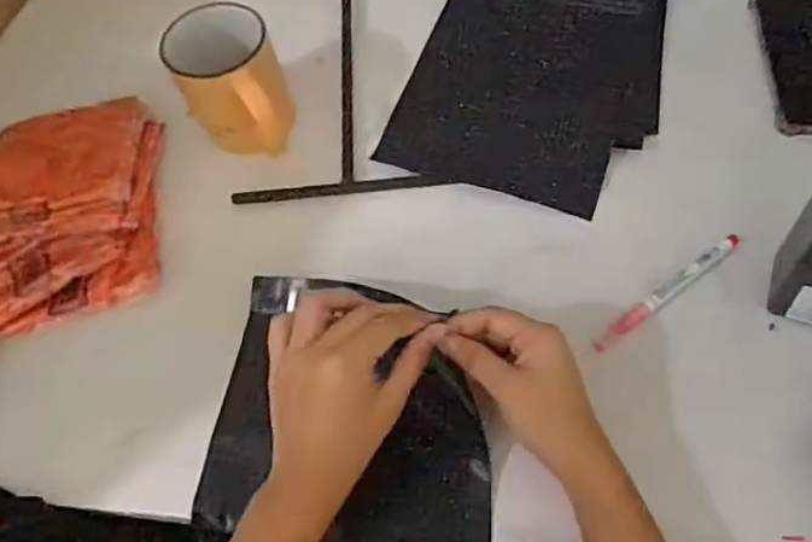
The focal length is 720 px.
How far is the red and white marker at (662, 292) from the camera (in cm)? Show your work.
Opposite edges: (593, 347), (741, 237)
Physical size parallel to the image plane ~ 13.4 cm
Apparent size = sqrt((741 - 593)**2 + (347 - 237)**2) = 184 px
Depth = focal length * physical size / apparent size = 720 * 13.4 / 184 = 52.4 cm
